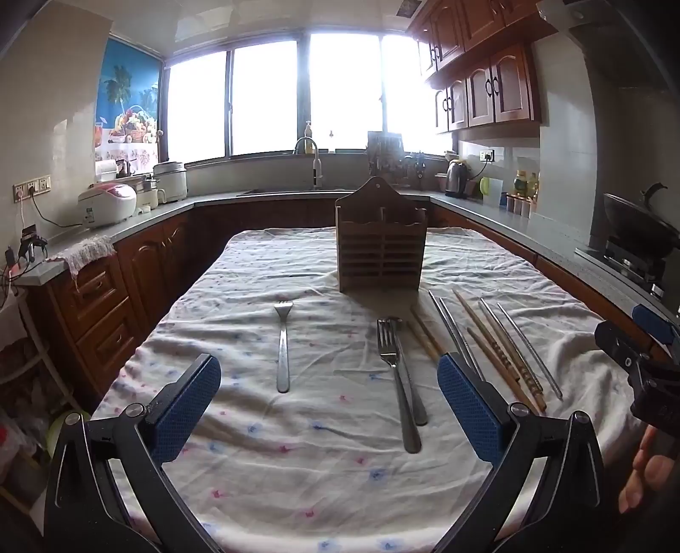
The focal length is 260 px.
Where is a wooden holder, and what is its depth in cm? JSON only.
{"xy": [381, 229], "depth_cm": 39.8}
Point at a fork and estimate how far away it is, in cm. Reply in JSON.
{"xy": [386, 334], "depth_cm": 32.3}
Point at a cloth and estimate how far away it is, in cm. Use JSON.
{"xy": [310, 469], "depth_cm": 16.1}
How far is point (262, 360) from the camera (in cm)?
28.1
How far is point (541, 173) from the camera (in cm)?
78.2
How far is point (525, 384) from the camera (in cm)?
21.7
